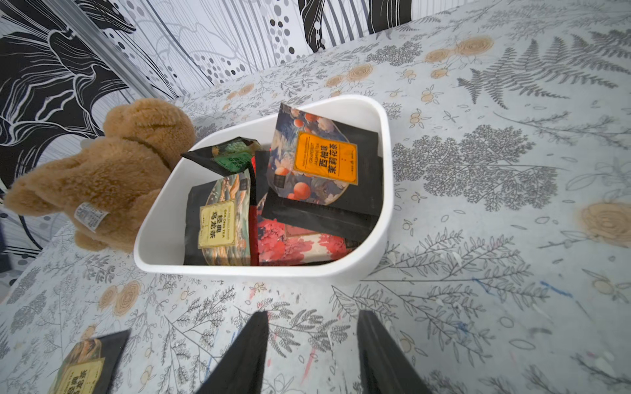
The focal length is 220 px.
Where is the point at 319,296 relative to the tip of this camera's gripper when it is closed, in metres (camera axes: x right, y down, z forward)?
(0.005, 0.028, 0.090)

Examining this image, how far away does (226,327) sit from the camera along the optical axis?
20.2 cm

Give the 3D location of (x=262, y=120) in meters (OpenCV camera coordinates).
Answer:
(-0.056, -0.080, 0.247)

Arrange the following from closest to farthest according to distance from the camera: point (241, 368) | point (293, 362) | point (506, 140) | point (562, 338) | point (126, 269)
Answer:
point (241, 368)
point (562, 338)
point (293, 362)
point (506, 140)
point (126, 269)

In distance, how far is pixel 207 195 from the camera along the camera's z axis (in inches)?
8.44

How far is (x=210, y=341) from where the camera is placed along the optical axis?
0.201m

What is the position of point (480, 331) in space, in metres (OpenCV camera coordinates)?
(0.104, 0.078, 0.137)

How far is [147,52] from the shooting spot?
0.561 metres

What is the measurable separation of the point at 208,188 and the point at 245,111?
0.255 m

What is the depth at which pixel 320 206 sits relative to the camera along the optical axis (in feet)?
0.526

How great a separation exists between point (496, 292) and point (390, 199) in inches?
3.63

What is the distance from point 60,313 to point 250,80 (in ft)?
1.603

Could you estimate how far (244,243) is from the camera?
17.7 centimetres

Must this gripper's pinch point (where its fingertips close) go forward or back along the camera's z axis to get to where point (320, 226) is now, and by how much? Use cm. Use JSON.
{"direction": "forward", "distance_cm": 6.6}

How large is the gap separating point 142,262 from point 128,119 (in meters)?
0.227

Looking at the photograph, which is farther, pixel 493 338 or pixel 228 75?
pixel 228 75

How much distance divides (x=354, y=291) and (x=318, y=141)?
0.115 m

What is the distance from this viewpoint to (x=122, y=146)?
295 millimetres

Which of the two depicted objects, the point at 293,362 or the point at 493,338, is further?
the point at 293,362

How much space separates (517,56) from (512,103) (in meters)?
0.073

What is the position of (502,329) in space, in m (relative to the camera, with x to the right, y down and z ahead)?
(0.115, 0.075, 0.134)

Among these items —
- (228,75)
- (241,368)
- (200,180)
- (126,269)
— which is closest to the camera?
(241,368)

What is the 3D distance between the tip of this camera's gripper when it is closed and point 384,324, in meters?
0.087

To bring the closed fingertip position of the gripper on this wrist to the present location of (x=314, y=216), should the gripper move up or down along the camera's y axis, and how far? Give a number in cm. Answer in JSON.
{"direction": "up", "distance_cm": 3.8}

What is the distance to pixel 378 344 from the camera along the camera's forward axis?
73 mm

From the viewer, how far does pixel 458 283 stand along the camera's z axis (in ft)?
0.505

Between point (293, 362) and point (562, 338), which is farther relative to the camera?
point (293, 362)
